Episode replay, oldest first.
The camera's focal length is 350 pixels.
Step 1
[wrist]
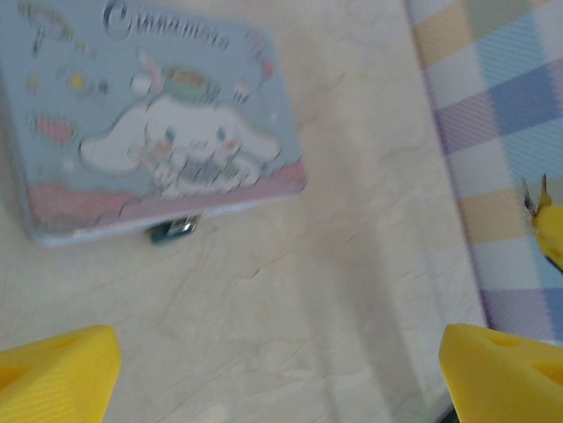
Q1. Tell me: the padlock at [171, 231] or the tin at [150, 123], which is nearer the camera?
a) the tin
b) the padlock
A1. a

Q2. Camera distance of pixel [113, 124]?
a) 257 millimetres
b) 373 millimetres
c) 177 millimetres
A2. c

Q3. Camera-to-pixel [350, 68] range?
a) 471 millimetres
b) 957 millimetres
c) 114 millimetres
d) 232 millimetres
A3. a

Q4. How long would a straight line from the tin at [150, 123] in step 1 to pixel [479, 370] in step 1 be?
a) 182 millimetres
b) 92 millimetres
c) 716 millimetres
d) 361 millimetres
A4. a

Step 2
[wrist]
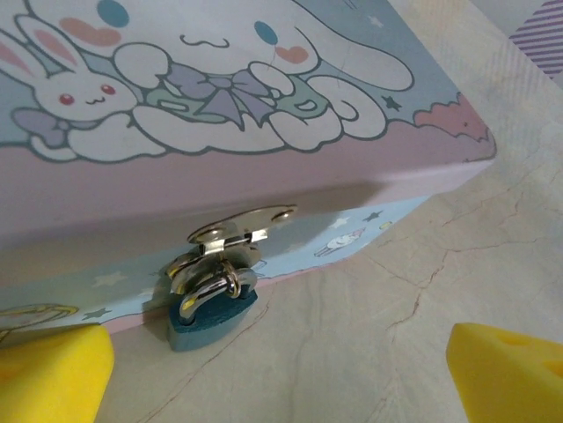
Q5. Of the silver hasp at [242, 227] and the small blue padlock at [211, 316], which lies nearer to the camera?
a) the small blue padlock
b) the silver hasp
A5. b

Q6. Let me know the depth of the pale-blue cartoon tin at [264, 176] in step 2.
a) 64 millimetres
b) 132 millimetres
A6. a

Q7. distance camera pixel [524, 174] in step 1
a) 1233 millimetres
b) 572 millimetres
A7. b

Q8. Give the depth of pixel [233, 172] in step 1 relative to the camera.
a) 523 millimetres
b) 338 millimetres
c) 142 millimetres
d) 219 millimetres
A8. d

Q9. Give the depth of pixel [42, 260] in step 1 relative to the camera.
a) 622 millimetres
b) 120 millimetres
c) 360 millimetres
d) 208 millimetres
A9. d

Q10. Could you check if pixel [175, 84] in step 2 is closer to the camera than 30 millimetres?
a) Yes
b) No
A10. b

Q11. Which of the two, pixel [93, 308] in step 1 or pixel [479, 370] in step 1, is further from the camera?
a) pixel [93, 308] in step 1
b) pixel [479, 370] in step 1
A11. a

